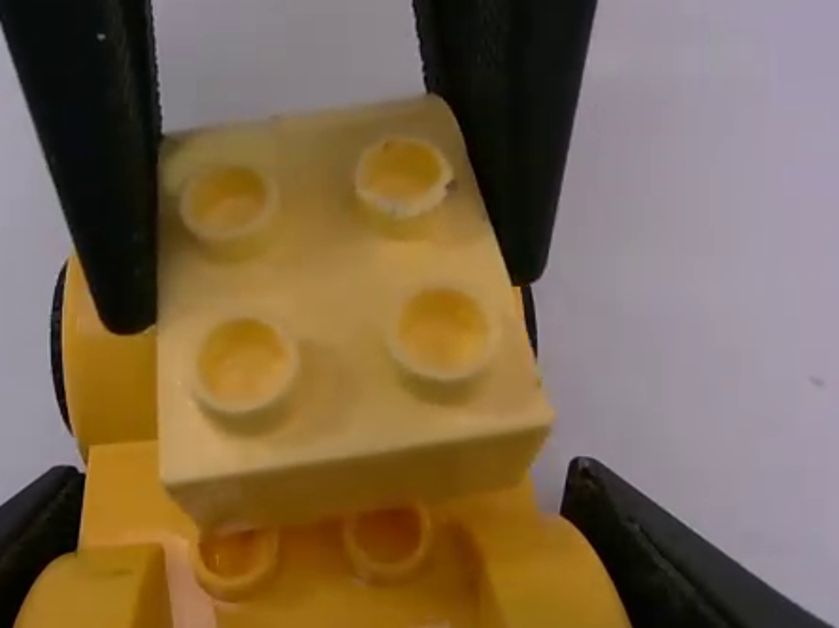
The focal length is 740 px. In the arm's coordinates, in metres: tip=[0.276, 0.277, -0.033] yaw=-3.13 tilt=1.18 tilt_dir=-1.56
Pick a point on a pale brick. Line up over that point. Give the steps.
Pale brick: pixel (329, 314)
Spot straight below the gripper: (324, 506)
Gap right in the picture ≈ 0.001 m
Gap up in the picture ≈ 0.004 m
Picture right, in the arm's axes = (cos(yaw), sin(yaw)) = (cos(-3.13), sin(-3.13)) = (-1.000, -0.012)
Picture up, in the arm's axes = (-sin(yaw), cos(yaw)) = (0.012, -1.000)
Move = gap right × picture right + gap up × picture up = 0.001 × (-1.000, -0.012) + 0.004 × (0.012, -1.000) = (-0.001, -0.004) m
New position = tip + move = (0.276, 0.277) + (-0.001, -0.004) = (0.275, 0.273) m
Distance to move = √((-0.001)² + (-0.004)²) = 0.004 m
Lined up already (within 0.02 m)? 0.004 < 0.02, so yes
